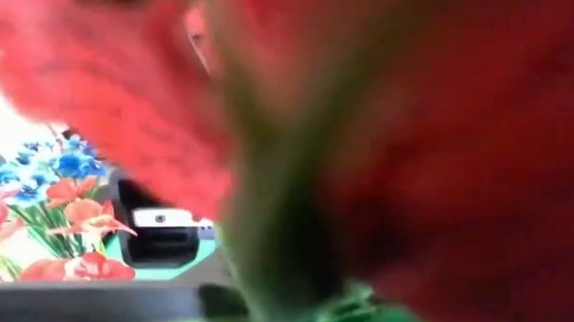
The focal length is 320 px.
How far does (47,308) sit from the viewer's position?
0.04 metres

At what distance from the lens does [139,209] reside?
0.17m

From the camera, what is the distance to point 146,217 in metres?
0.17

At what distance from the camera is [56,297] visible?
3.6cm

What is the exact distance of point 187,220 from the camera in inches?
6.95

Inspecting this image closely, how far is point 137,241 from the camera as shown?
0.17m

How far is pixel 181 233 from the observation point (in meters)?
0.18

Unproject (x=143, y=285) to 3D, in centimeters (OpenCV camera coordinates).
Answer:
(-1.6, 1.4, 3.5)

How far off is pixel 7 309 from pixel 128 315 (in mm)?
14

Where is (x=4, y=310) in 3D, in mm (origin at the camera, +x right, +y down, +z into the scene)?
(-32, 17, 36)

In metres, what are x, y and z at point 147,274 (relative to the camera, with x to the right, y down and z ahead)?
(-0.076, 0.062, 0.173)

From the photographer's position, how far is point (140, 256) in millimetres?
175

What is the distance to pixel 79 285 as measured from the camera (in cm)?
3.5
